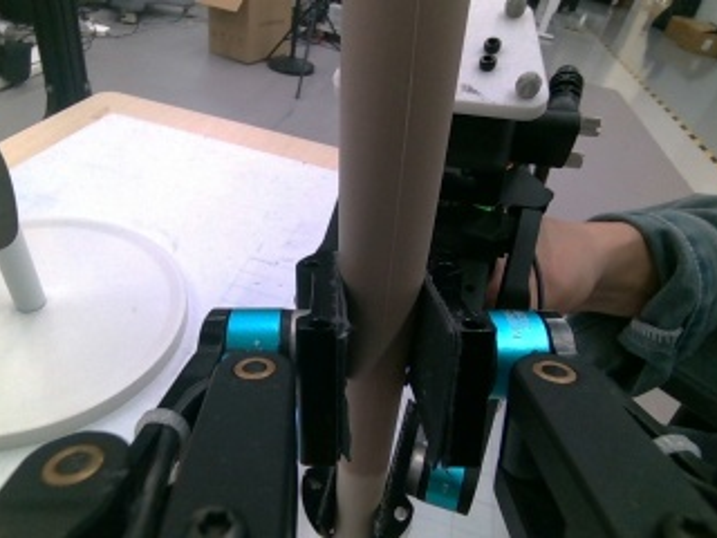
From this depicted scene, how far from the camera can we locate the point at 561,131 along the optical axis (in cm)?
14.5

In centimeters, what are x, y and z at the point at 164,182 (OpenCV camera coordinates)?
(-20.0, -8.9, 48.8)

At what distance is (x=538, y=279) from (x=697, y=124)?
3.622 m

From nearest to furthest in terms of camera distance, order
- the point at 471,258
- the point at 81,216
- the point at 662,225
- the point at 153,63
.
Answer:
1. the point at 471,258
2. the point at 662,225
3. the point at 81,216
4. the point at 153,63

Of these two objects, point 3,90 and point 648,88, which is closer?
point 3,90

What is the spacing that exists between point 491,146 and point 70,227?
37.2cm

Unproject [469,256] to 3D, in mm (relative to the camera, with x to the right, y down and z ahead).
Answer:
(37, -4, 167)

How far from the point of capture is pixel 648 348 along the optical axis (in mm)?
274

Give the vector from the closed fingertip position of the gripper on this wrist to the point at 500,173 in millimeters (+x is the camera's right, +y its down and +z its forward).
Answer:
(43, -38, 44)

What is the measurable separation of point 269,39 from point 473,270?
2.954 metres

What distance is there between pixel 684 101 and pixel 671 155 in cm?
97.5

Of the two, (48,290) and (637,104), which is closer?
(48,290)

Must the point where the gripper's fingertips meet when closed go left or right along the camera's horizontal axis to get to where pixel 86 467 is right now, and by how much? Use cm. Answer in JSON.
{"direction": "left", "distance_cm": 3.4}

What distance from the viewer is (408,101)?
7.0 cm

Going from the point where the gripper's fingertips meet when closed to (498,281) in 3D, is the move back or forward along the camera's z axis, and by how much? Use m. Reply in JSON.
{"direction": "forward", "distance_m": 0.057}

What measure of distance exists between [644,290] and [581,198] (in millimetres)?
2077

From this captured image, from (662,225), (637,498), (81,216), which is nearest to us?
(637,498)

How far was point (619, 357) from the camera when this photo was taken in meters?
0.286

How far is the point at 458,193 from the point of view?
16.6 cm

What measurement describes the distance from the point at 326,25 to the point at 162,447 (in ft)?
11.595

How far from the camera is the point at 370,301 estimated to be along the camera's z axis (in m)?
0.089

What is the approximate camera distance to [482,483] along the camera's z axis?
0.306 meters

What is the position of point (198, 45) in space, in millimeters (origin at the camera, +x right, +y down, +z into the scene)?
(-944, -1312, 2793)

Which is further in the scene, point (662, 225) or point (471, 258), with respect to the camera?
point (662, 225)

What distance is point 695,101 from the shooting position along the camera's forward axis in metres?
3.422

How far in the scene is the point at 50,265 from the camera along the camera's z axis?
1.150 ft

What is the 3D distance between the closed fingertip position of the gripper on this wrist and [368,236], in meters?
0.034
